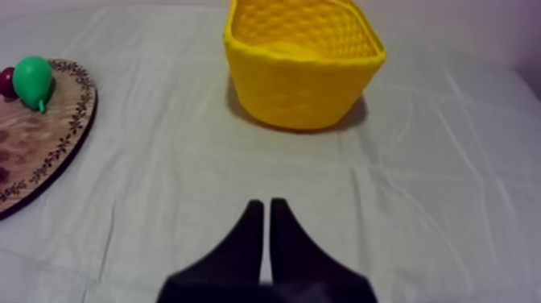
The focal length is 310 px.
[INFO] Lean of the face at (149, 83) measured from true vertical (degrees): 90
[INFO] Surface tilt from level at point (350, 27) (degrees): 75
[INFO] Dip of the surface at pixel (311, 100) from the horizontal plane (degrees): 85
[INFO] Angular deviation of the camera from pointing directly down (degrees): 41
